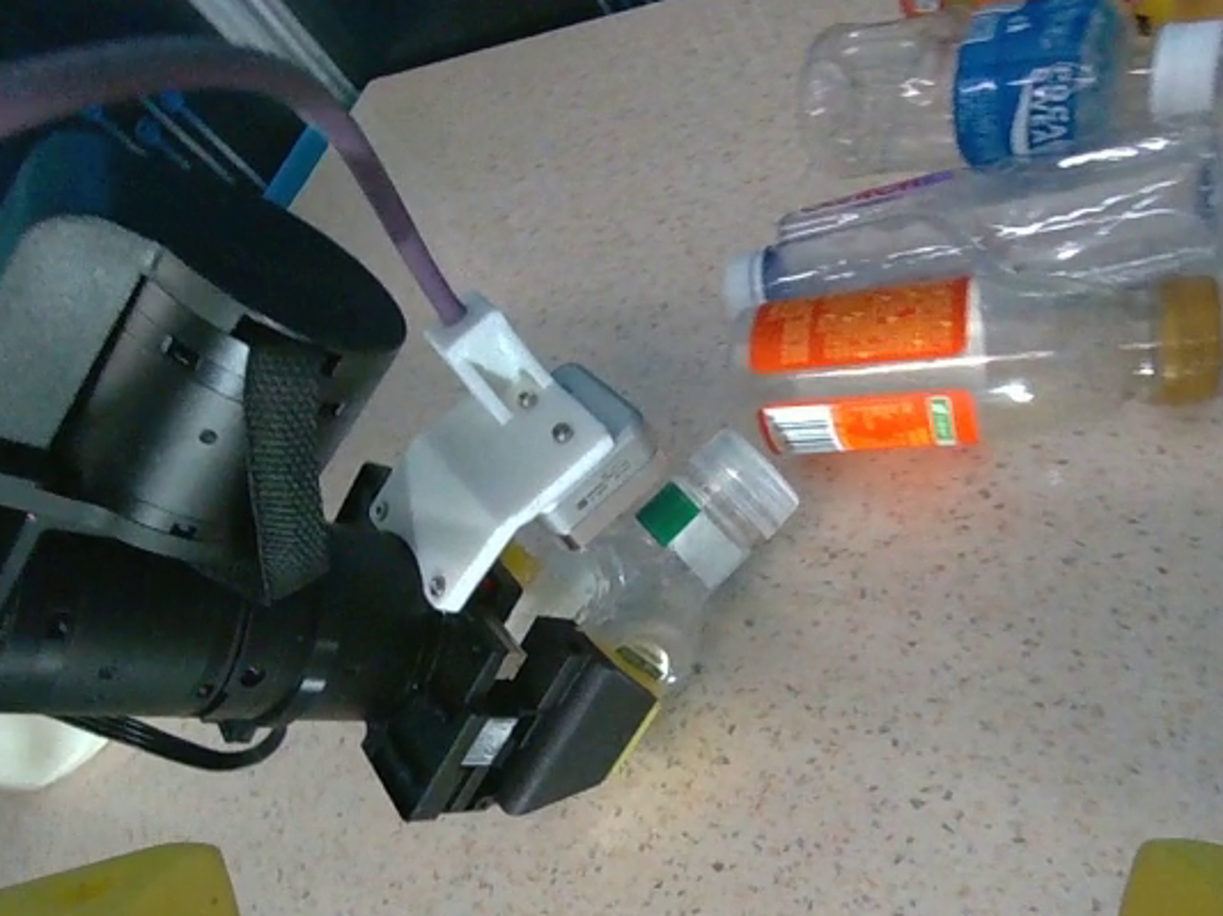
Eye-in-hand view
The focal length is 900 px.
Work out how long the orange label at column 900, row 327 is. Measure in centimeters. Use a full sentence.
The span of the orange label at column 900, row 327 along its longest direction is 7.4 cm.

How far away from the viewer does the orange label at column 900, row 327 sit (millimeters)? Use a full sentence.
From where the picture was taken, the orange label at column 900, row 327 is about 298 mm away.

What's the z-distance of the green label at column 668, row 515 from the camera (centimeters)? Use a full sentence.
Seen from the camera, the green label at column 668, row 515 lies at a depth of 32.0 cm.

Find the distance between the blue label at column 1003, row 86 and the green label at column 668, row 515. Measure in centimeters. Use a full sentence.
The green label at column 668, row 515 lies at a distance from the blue label at column 1003, row 86 of about 21.0 cm.

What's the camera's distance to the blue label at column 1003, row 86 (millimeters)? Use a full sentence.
The estimated depth of the blue label at column 1003, row 86 from the camera is 340 mm.

